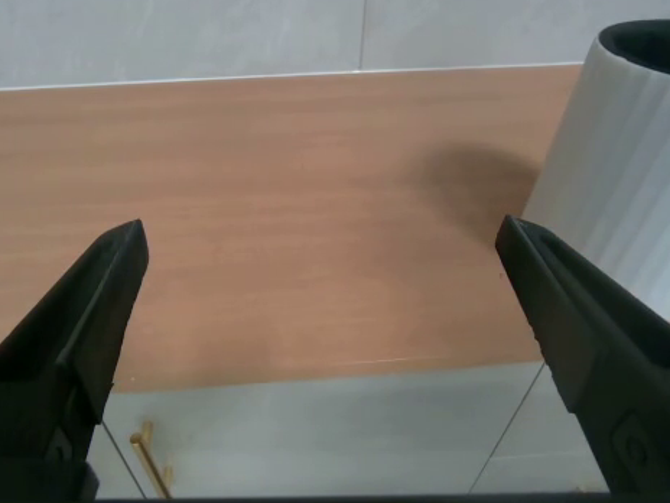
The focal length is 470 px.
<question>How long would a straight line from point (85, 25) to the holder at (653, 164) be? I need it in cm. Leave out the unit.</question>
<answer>69.3</answer>
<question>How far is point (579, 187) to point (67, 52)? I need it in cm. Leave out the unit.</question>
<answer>68.7</answer>
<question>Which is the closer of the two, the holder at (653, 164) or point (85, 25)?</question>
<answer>holder at (653, 164)</answer>
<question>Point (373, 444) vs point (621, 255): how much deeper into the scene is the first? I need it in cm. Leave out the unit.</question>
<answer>11.0</answer>
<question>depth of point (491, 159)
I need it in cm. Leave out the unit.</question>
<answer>53.1</answer>
